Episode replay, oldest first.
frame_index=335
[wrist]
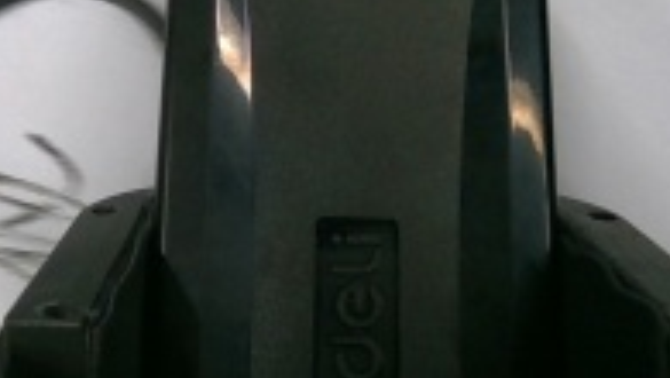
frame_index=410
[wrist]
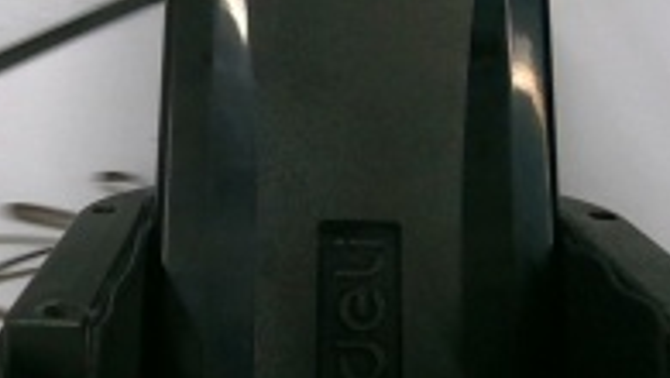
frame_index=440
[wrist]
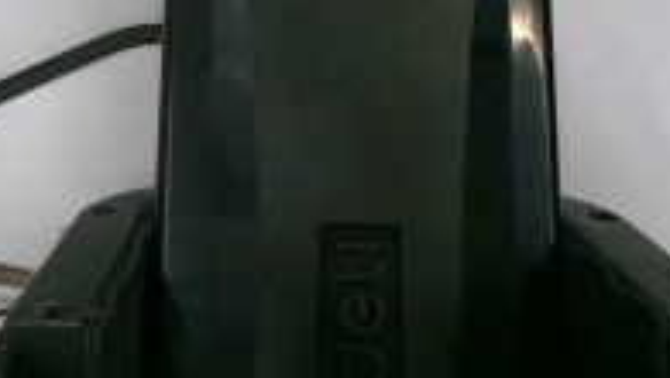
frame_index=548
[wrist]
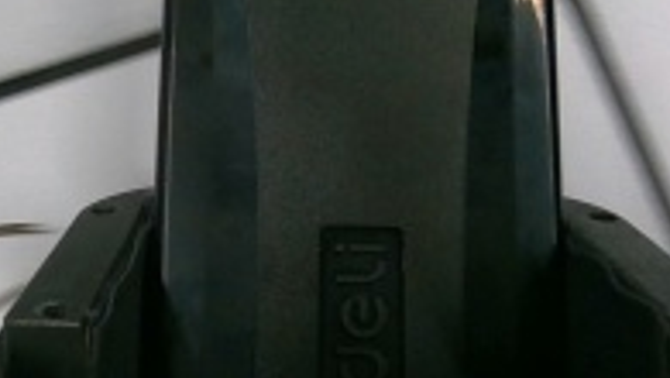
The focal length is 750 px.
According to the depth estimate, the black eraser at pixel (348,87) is 8.1 centimetres from the camera.
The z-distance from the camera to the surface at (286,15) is 8.2 centimetres.
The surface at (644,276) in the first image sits 7.3 centimetres from the camera.
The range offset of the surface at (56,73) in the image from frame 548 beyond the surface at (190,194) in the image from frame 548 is 3.7 centimetres.
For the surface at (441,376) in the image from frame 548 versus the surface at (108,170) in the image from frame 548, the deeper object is the surface at (108,170) in the image from frame 548.
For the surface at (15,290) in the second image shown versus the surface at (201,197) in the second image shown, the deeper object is the surface at (15,290) in the second image shown.
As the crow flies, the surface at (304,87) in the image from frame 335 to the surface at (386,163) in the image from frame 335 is 1.2 centimetres.
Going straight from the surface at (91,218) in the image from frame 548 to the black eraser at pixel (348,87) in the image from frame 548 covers 3.3 centimetres.
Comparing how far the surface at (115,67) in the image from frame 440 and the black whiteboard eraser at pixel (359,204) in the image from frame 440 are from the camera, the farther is the surface at (115,67) in the image from frame 440.
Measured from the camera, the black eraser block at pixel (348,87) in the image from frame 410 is 8.2 centimetres away.
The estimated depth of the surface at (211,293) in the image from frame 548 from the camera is 7.7 centimetres.
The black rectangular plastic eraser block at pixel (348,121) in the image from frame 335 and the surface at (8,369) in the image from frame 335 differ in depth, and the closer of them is the surface at (8,369) in the image from frame 335.
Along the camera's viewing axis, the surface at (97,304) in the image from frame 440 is 6.4 centimetres out.
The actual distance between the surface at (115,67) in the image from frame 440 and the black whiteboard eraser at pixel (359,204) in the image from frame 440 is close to 5.7 centimetres.
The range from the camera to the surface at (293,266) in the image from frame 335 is 7.8 centimetres.
